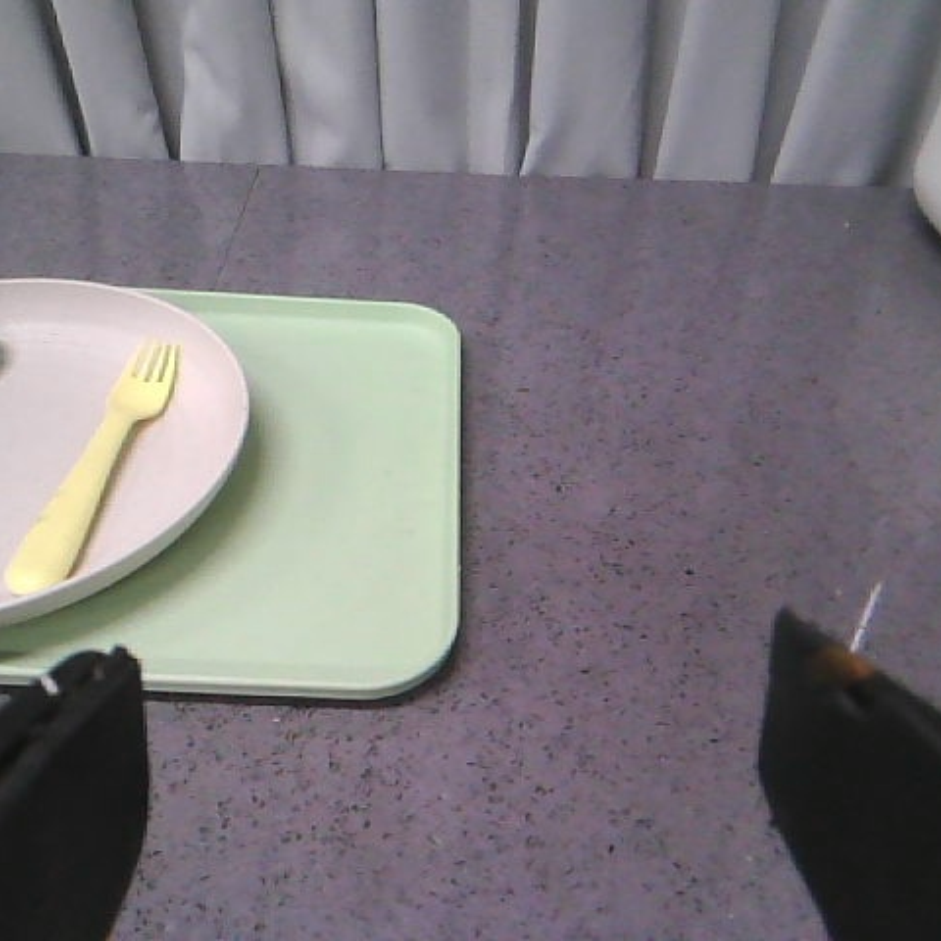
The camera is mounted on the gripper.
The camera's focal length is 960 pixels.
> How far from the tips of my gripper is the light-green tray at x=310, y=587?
About 27 centimeters.
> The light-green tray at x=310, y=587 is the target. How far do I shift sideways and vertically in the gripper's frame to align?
Left: 5 centimeters, then down: 11 centimeters.
